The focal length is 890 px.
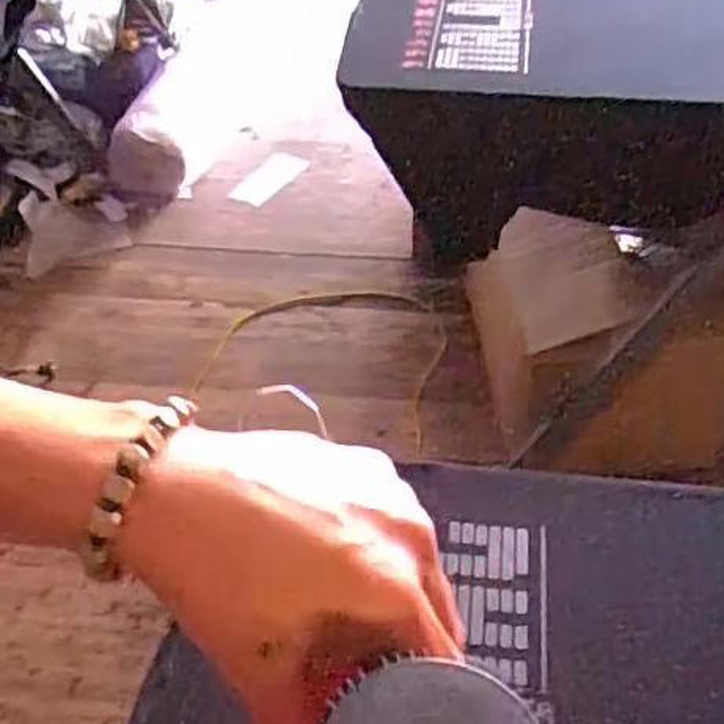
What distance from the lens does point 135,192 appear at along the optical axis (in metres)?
2.306

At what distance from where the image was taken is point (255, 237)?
7.446 feet

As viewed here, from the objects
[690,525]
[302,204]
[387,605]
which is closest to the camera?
[387,605]

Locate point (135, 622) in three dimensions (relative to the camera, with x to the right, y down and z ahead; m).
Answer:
(-0.390, 0.450, 1.508)

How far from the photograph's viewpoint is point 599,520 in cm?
60.8

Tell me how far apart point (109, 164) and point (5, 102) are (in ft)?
1.122

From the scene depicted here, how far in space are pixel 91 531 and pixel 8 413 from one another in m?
0.056

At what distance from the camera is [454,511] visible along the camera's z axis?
0.624 m

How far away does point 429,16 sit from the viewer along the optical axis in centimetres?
126.5

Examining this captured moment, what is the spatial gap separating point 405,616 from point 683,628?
343 millimetres

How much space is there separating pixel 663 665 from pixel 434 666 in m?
0.334

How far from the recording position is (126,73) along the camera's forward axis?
2.367 metres

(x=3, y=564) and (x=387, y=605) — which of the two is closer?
(x=387, y=605)

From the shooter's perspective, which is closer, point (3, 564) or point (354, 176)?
point (3, 564)

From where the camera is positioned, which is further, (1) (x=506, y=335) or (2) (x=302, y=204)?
(2) (x=302, y=204)

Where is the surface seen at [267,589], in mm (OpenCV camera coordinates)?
(-29, 71, 273)

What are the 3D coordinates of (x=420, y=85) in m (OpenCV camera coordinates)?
(0.069, -0.332, 1.088)

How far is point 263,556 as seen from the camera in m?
0.274

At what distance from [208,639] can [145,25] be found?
2379mm

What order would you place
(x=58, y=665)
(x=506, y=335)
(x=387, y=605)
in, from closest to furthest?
(x=387, y=605) < (x=58, y=665) < (x=506, y=335)

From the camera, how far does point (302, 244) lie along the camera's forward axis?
2.251 m

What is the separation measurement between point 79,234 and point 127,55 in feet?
1.603

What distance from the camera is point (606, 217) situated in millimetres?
1325
